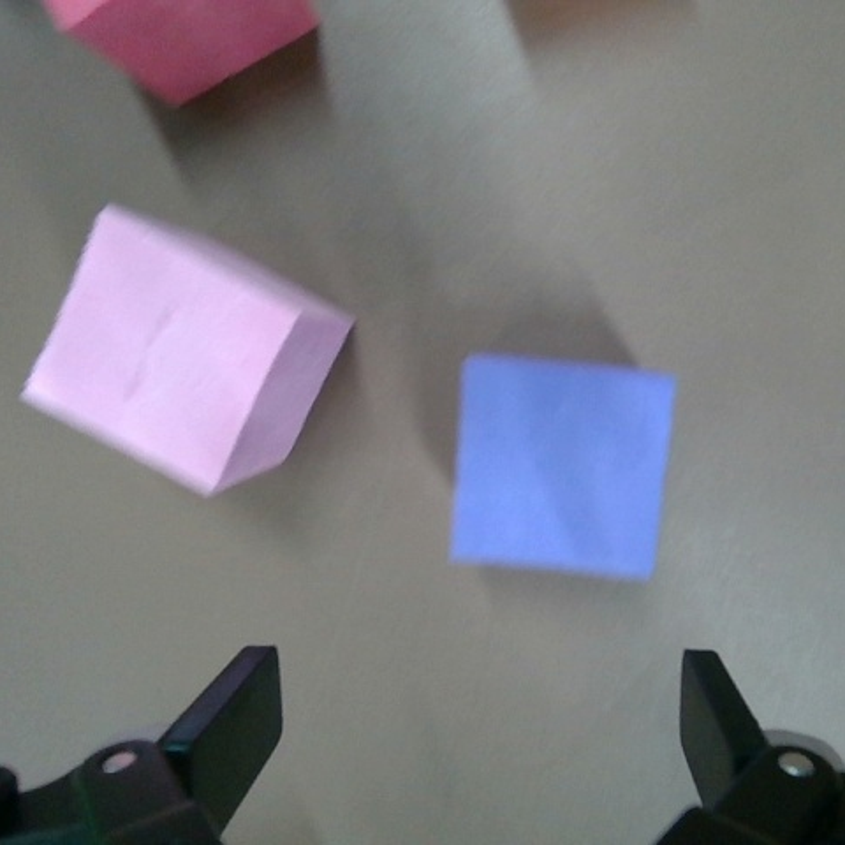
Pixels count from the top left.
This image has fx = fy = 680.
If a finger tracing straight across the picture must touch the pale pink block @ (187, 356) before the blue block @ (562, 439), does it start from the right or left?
Left.
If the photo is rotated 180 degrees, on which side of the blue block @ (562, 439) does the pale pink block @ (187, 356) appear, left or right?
Right.
